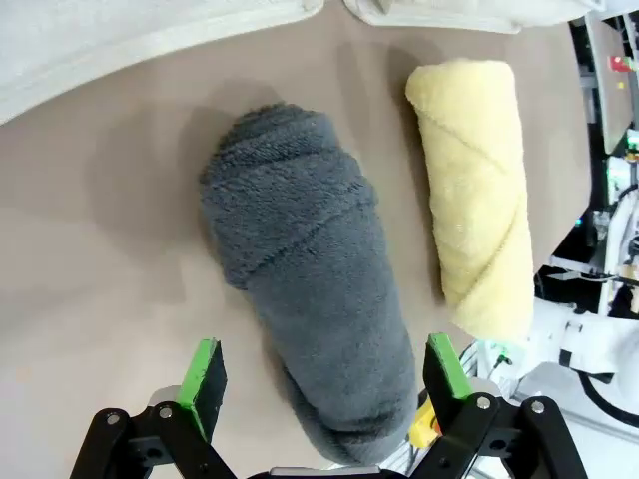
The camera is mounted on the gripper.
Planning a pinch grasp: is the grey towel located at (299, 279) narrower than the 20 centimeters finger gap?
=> yes
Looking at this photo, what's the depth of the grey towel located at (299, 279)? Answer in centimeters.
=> 14.8 centimeters, roughly.
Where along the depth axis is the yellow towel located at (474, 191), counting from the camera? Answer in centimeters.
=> I'd say 23.0 centimeters.
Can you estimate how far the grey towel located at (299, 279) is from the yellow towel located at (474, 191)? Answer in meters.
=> My estimate is 0.150 meters.
